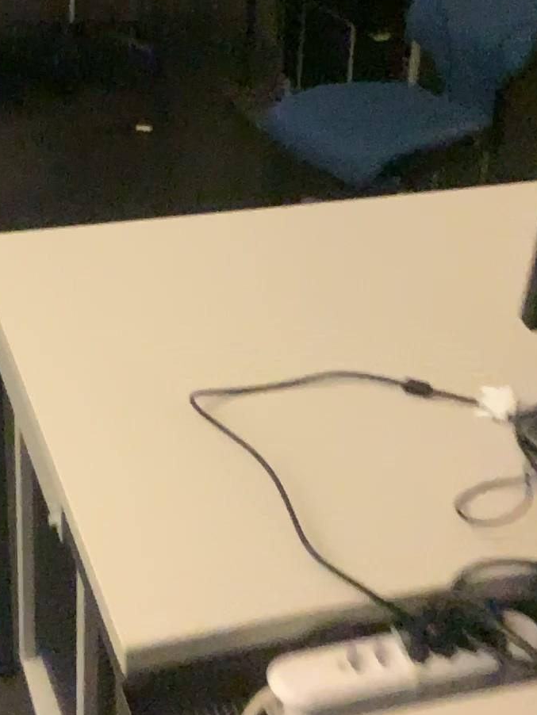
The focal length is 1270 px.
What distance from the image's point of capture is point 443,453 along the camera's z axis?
1.26 metres

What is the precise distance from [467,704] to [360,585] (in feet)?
0.50

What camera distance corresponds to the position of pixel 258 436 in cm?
126

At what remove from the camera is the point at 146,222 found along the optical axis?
1.72m

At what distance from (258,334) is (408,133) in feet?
5.55

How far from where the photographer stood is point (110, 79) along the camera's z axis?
4.50m

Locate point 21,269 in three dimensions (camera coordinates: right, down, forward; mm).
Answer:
(-304, -108, 1551)

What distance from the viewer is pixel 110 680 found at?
1.04 meters

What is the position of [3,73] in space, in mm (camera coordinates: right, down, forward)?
(-937, -1004, 4424)

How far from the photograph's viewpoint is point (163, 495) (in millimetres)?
1166

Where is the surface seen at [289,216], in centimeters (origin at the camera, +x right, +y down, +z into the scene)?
(3, -19, 173)

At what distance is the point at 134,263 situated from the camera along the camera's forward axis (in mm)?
1586

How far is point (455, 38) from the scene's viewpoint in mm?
3172

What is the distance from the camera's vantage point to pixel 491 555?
3.72 feet
